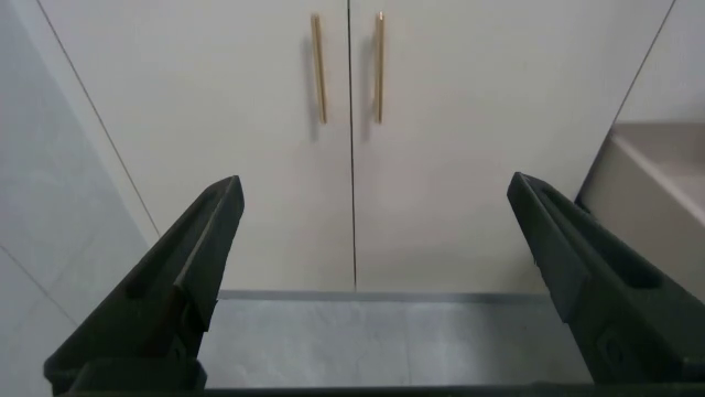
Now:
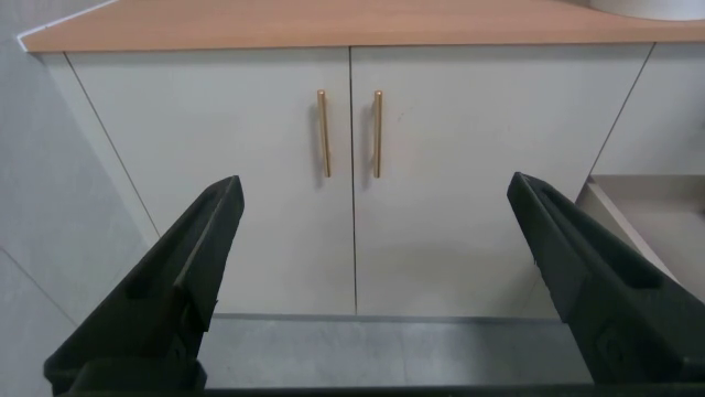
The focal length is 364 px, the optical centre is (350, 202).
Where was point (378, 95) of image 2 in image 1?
[379, 21]
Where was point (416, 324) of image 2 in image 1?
[420, 304]
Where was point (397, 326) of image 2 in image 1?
[398, 307]
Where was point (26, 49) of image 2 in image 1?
out of view
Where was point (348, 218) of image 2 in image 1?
[346, 177]
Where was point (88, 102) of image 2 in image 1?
[54, 34]
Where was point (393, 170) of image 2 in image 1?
[396, 118]
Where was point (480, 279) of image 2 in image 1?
[489, 249]
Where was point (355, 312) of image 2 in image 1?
[354, 289]
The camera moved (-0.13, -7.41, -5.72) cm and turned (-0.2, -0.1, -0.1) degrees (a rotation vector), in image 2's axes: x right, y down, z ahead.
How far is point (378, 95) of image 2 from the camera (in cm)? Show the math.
Match in image 1: (379, 21)
Lens distortion: small
Corrected for the turn = (379, 21) rotated by (0.2, 0.1, 0.1) degrees = (380, 19)
Parallax in y = 19 - 95 = -76 px
Pixels from centre = 19 - 202 = -183 px
Depth = (focal length · move down - pixels from centre · move ahead) / parallax = (364 · (-7.41) - (-183) · (-5.72)) / (-76) = (-2697.24 - 1046.76) / (-76) = -3744 / (-76) = 49.3 cm
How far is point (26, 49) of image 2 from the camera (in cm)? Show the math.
Match in image 1: out of view, so can't triangulate
Depth by eye ≈ 46.6 cm
